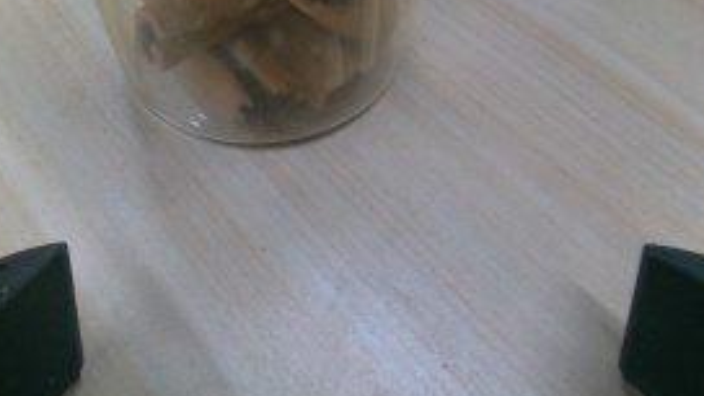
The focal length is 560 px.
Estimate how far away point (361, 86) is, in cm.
11.4
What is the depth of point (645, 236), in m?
0.108
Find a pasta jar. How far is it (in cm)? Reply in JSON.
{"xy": [257, 6], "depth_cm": 9.2}
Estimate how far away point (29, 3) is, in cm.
13.6
